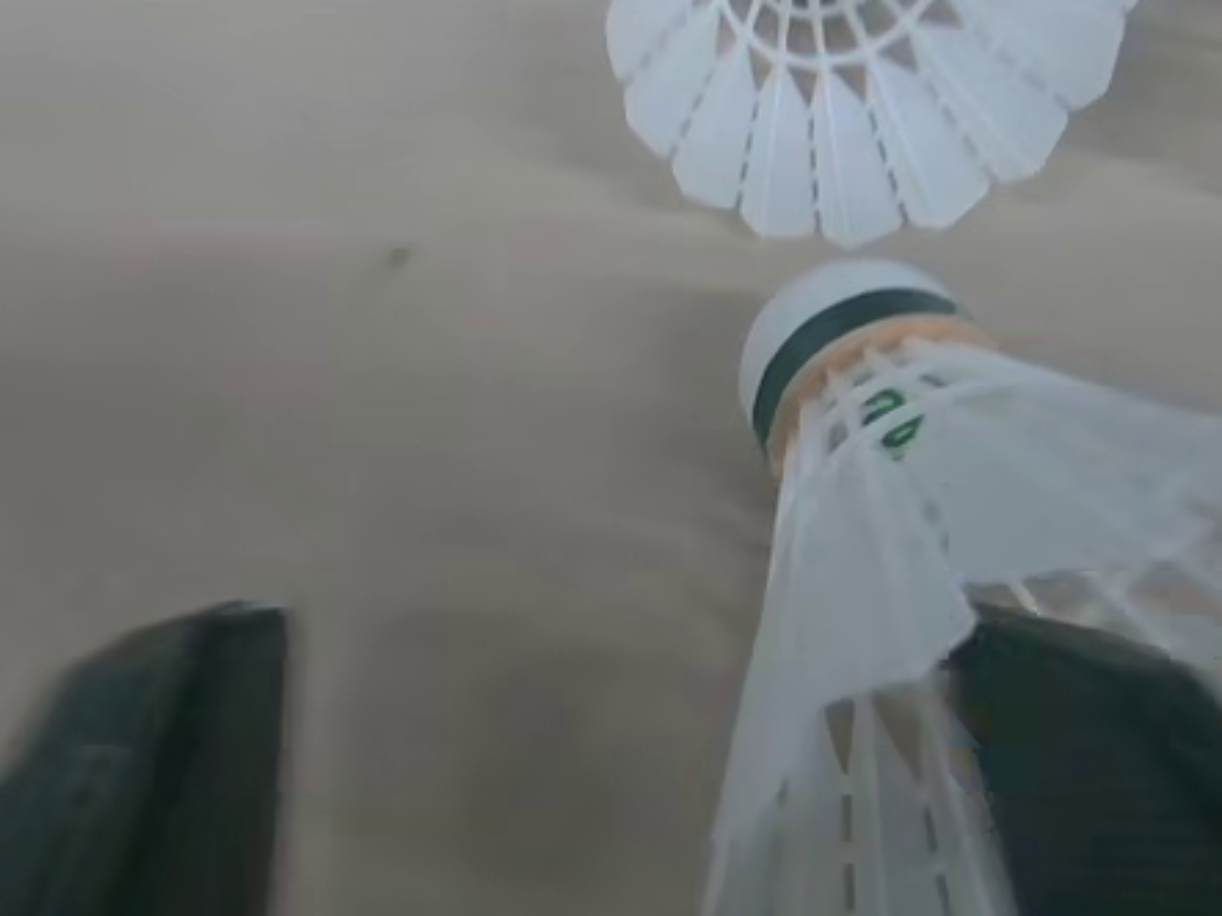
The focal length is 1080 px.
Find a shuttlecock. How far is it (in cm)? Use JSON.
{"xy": [853, 45], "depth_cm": 15.0}
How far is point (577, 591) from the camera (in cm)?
12.2
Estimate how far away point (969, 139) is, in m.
0.142
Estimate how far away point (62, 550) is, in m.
0.131
